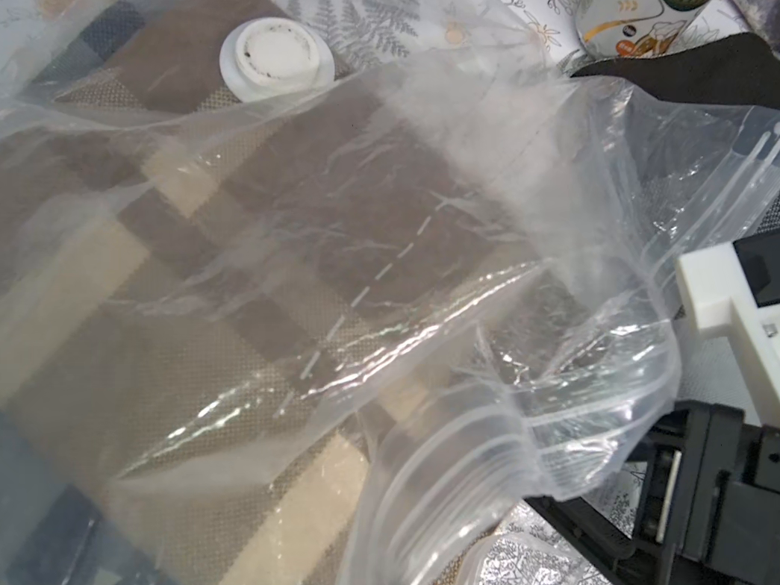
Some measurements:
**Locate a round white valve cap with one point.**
<279, 59>

